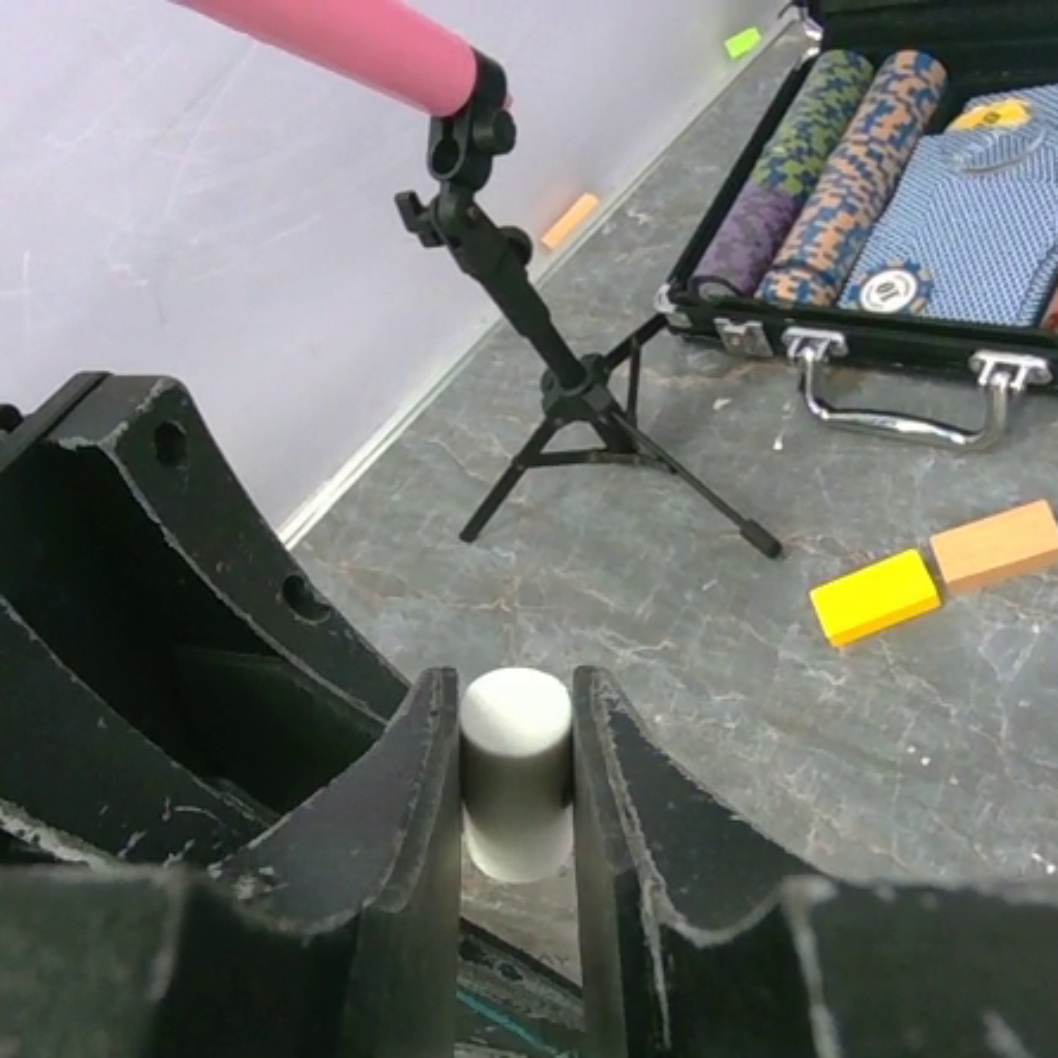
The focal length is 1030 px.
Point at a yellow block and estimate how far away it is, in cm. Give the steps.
Location: (868, 600)
Opposite edges: (821, 620), (931, 575)
Size in the image = sqrt((931 - 821)^2 + (620 - 575)^2) = 119 px
Actual size: about 5.0 cm
Distance from the camera = focal length * actual size / size in the image = 1030 * 5.0 / 119 = 43.3 cm
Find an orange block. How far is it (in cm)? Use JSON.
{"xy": [1009, 545], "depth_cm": 43.4}
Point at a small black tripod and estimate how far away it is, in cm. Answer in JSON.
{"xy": [471, 136], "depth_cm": 41.7}
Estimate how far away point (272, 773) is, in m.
0.18
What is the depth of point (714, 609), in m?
0.50
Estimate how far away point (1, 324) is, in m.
0.58
